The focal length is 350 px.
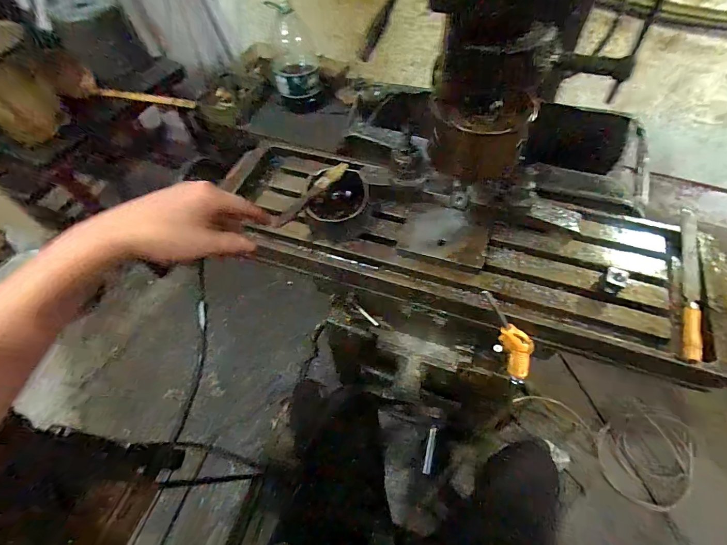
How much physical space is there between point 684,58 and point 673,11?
164mm

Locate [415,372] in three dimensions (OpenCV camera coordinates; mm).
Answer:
(96, 182, 635)

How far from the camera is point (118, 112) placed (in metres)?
1.044

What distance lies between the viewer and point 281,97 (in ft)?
4.713

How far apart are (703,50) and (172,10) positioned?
7.261 feet

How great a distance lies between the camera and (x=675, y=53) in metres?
1.209

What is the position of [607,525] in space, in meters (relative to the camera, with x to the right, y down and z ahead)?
(0.728, 0.754, 1.010)

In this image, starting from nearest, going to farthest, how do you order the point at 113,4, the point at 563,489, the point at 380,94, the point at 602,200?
the point at 602,200, the point at 380,94, the point at 563,489, the point at 113,4

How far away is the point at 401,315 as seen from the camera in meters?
0.642

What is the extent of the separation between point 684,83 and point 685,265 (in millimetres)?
1202

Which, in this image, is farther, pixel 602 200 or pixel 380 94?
pixel 380 94

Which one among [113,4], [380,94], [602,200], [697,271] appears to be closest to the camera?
[697,271]

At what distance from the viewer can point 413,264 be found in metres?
0.531

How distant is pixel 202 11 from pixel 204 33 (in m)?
0.089

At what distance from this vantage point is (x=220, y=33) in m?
1.847

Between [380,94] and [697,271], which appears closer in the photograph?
[697,271]

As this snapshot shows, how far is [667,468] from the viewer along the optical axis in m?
1.078

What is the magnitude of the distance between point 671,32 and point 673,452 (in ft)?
4.564

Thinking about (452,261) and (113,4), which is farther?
(113,4)

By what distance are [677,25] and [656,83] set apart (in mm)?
183

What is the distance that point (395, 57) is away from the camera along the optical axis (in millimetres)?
1497

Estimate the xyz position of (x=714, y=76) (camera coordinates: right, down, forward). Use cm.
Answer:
(119.8, -66.9, 118.3)

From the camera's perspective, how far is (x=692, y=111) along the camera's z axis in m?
1.287
